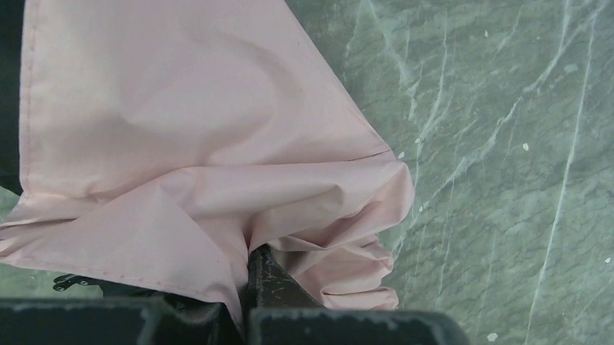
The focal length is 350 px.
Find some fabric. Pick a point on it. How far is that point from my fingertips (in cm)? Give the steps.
Where the fingertips would meet: pixel (251, 240), depth ≈ 14.9 cm
Fabric: pixel (202, 149), depth ≈ 13.4 cm
Forward = object depth - fingertip depth = 13.4 - 14.9 = -1.5 cm
Right of the fingertips ≈ -1.8 cm
Down from the fingertips ≈ -3.6 cm
Straight-line distance = √(forward² + right² + down²) = √((-1.5)² + (-1.8)² + (-3.6)²) = 4.3 cm
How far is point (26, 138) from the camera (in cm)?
12.4
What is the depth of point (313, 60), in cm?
14.3
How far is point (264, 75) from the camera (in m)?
0.139
